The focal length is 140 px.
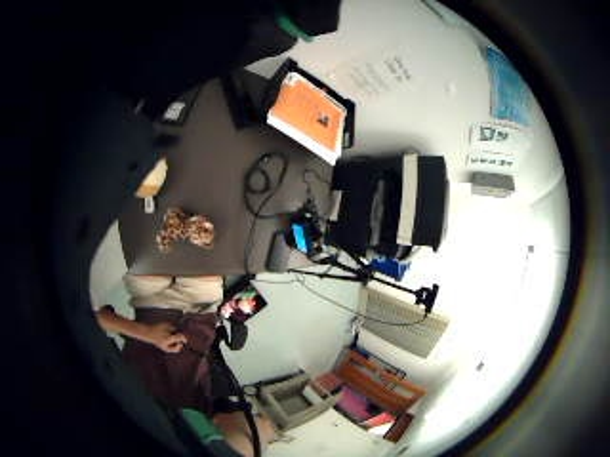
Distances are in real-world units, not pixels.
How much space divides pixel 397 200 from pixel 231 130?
93.8cm

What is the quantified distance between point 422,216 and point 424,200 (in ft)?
0.26

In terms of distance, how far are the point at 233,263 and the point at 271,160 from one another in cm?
36.6

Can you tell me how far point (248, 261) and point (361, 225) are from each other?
0.66 meters

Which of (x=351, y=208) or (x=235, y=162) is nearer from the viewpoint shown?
(x=235, y=162)

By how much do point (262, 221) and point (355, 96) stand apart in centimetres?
62.9

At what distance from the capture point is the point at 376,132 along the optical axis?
2.254ft

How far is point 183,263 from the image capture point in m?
0.32

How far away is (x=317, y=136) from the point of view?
0.46 metres

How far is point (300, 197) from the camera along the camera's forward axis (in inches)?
21.82

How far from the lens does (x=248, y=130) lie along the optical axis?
397 millimetres

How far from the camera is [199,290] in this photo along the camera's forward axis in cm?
41.4

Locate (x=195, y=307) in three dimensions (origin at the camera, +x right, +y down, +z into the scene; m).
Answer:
(-0.440, 0.339, 0.399)

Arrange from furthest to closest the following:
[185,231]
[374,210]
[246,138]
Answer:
[374,210] → [246,138] → [185,231]

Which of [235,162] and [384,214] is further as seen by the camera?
[384,214]

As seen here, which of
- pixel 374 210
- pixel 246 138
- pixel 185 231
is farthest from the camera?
pixel 374 210

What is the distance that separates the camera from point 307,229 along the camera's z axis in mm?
480

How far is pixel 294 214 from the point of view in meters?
0.55

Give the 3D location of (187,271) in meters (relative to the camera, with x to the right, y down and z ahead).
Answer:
(-0.358, 0.151, 0.325)

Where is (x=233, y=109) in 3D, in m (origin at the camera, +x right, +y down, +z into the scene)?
(-0.243, -0.354, 0.349)

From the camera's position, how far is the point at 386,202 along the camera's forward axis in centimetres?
83.6

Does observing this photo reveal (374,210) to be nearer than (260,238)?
No

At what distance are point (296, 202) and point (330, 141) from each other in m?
0.27
